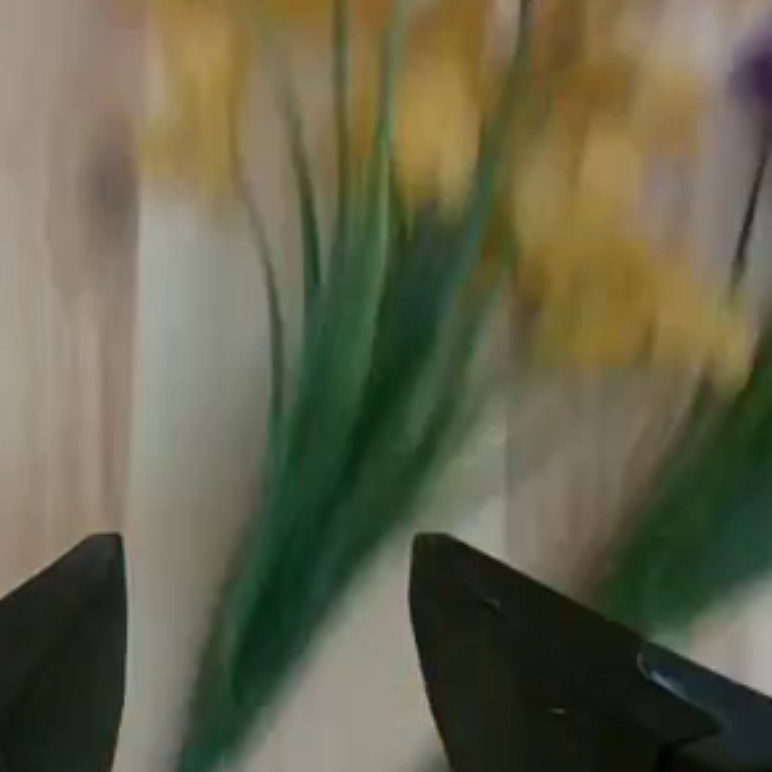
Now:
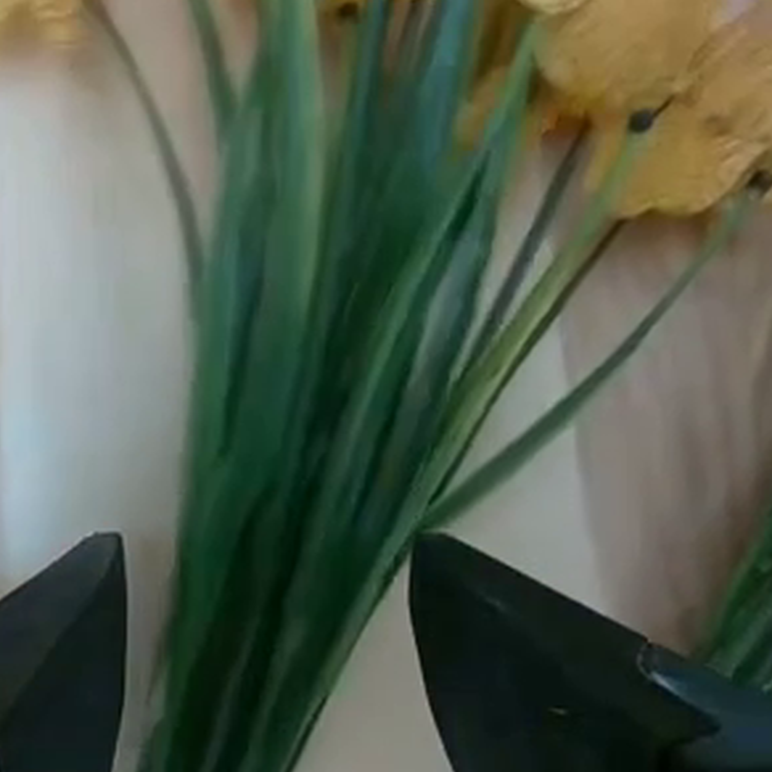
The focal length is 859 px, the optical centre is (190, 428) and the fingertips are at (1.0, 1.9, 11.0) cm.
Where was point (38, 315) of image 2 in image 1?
[164, 374]
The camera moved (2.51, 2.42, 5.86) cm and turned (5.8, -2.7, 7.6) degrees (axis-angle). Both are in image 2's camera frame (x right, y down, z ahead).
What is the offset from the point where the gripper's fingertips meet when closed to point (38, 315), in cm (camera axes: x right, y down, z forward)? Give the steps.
In image 1: (164, 374)
Lens distortion: small
With the camera's turn undone = (164, 374) rotated by (-5.8, 2.7, -7.6) degrees = (203, 462)
Shift in x = 203 - 38 = 165 px
Pixels from centre = 203 - 190 = 13 px
Depth = (focal length * move right - pixels from centre * move ahead) / shift = (859 * 2.51 - 13 * 5.86) / 165 = (2156.09 - 76.18) / 165 = 2079.91 / 165 = 12.6 cm
Right of the camera = (x - centre x) * depth / focal length = (38 - 190) * 12.6 / 859 = -2.2 cm
Down from the camera = (y - centre y) * depth / focal length = (315 - 428) * 12.6 / 859 = -1.7 cm
Offset = (right, down, depth) - fingertips = (-2.2, -1.7, 12.6) - (1.0, 1.9, 11.0) = (-3.2, -3.6, 1.6) cm
Between the fingers? no
